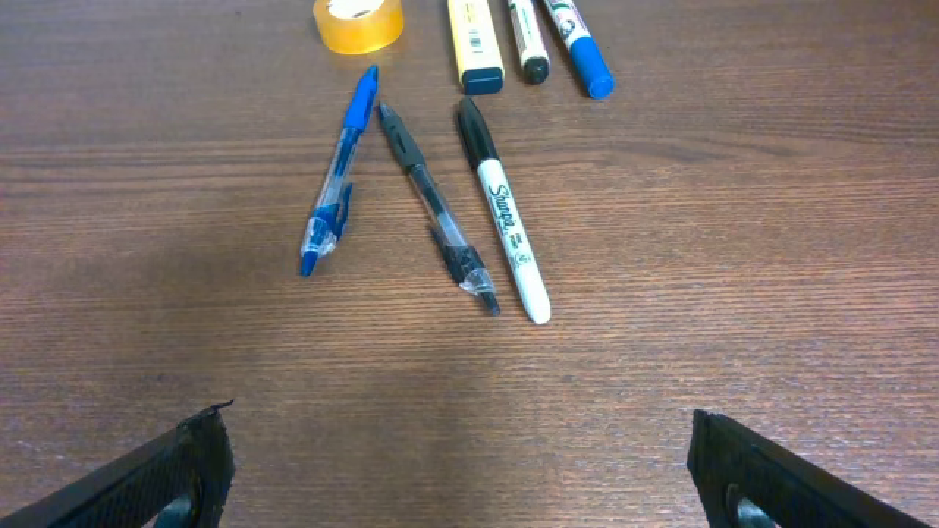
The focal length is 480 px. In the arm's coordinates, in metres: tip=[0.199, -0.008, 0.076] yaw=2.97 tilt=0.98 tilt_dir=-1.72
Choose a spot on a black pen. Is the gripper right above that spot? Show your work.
Black pen: at (461, 257)
Spot straight below the gripper: (474, 489)
Error right in the image ≈ -0.005 m
Error up in the image ≈ 0.094 m
Image right, in the arm's axes = (cos(yaw), sin(yaw)) = (cos(2.97), sin(2.97)) = (-0.985, 0.171)
Image up, in the arm's axes = (-sin(yaw), cos(yaw)) = (-0.171, -0.985)
Move = error right · image right + error up · image up = -0.005 · (-0.985, 0.171) + 0.094 · (-0.171, -0.985) = (-0.011, -0.093) m
Target = tip + move = (0.199, -0.008) + (-0.011, -0.093) = (0.188, -0.101) m
Distance to move = √((-0.011)² + (-0.093)²) = 0.094 m
Lined up (within 0.02 m)? 0.094 ≥ 0.02, so no
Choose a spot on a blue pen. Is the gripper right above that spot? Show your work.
Blue pen: at (330, 211)
Spot straight below the gripper: (474, 489)
Error right in the image ≈ -0.067 m
Error up in the image ≈ 0.119 m
Image right, in the arm's axes = (cos(yaw), sin(yaw)) = (cos(2.97), sin(2.97)) = (-0.985, 0.171)
Image up, in the arm's axes = (-sin(yaw), cos(yaw)) = (-0.171, -0.985)
Move = error right · image right + error up · image up = -0.067 · (-0.985, 0.171) + 0.119 · (-0.171, -0.985) = (0.046, -0.129) m
Target = tip + move = (0.199, -0.008) + (0.046, -0.129) = (0.245, -0.137) m
Distance to move = √(0.046² + (-0.129)²) = 0.137 m
Lined up (within 0.02 m)? 0.137 ≥ 0.02, so no
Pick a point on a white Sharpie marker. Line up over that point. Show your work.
White Sharpie marker: at (474, 132)
Spot straight below the gripper: (474, 489)
Error right in the image ≈ 0.001 m
Error up in the image ≈ 0.167 m
Image right, in the arm's axes = (cos(yaw), sin(yaw)) = (cos(2.97), sin(2.97)) = (-0.985, 0.171)
Image up, in the arm's axes = (-sin(yaw), cos(yaw)) = (-0.171, -0.985)
Move = error right · image right + error up · image up = 0.001 · (-0.985, 0.171) + 0.167 · (-0.171, -0.985) = (-0.030, -0.164) m
Target = tip + move = (0.199, -0.008) + (-0.030, -0.164) = (0.169, -0.172) m
Distance to move = √((-0.030)² + (-0.164)²) = 0.167 m
Lined up before the move (within 0.02 m)? 0.167 ≥ 0.02, so no
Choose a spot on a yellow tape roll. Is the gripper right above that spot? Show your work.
Yellow tape roll: at (360, 24)
Spot straight below the gripper: (474, 489)
Error right in the image ≈ -0.069 m
Error up in the image ≈ 0.256 m
Image right, in the arm's axes = (cos(yaw), sin(yaw)) = (cos(2.97), sin(2.97)) = (-0.985, 0.171)
Image up, in the arm's axes = (-sin(yaw), cos(yaw)) = (-0.171, -0.985)
Move = error right · image right + error up · image up = -0.069 · (-0.985, 0.171) + 0.256 · (-0.171, -0.985) = (0.024, -0.264) m
Target = tip + move = (0.199, -0.008) + (0.024, -0.264) = (0.223, -0.272) m
Distance to move = √(0.024² + (-0.264)²) = 0.265 m
Lined up (within 0.02 m)? 0.265 ≥ 0.02, so no
